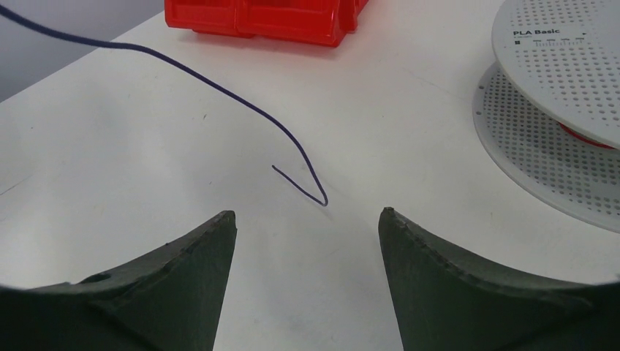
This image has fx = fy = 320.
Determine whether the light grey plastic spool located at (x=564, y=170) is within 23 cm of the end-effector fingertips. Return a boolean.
True

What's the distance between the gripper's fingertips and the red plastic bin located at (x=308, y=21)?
23.9 cm.

